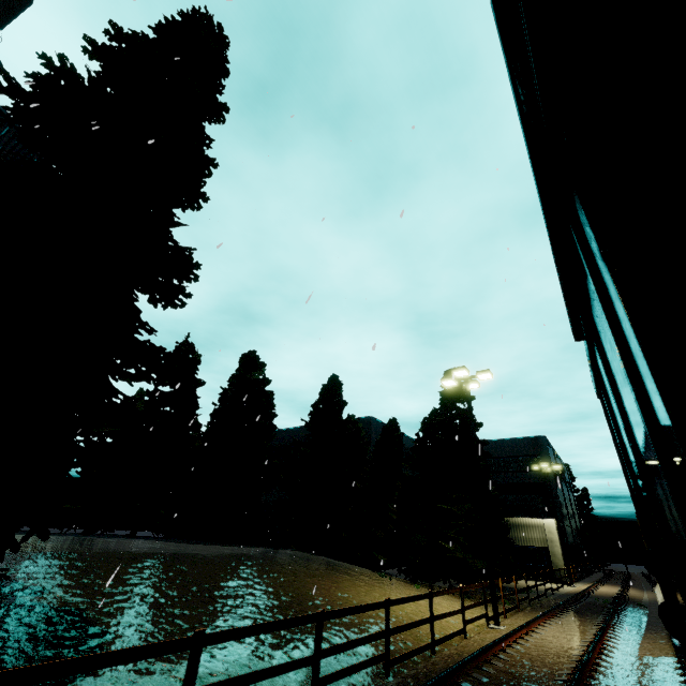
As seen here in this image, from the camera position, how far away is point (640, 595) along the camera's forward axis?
26.4 m

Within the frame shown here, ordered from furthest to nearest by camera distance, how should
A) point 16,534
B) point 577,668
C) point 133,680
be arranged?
point 16,534 > point 577,668 > point 133,680

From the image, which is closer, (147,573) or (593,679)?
(593,679)

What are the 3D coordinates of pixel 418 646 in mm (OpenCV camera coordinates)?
(1954, 7856, 8867)

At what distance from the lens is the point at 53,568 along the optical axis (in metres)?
9.52

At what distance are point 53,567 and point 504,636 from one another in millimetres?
13105

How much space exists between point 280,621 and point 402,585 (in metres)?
15.0

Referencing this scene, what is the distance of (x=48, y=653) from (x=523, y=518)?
3946 centimetres

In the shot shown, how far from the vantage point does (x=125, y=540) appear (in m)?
20.3

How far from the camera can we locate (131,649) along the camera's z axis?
401cm

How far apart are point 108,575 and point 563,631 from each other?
15307mm

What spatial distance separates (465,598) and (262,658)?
54.3ft

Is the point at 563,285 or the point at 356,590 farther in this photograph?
the point at 356,590

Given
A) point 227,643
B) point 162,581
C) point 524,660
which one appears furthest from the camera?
point 162,581

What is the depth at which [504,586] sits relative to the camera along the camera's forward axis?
26062 millimetres

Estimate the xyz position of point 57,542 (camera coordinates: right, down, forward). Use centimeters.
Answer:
(-1255, 878, 1507)

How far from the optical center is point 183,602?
345 inches

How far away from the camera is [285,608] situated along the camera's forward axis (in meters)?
9.84

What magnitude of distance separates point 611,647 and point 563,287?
1401cm

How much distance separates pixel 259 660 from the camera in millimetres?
6438

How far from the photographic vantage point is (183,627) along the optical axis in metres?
7.27

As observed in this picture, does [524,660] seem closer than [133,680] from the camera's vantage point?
No

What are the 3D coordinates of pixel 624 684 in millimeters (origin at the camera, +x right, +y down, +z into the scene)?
(6454, 7830, 7867)
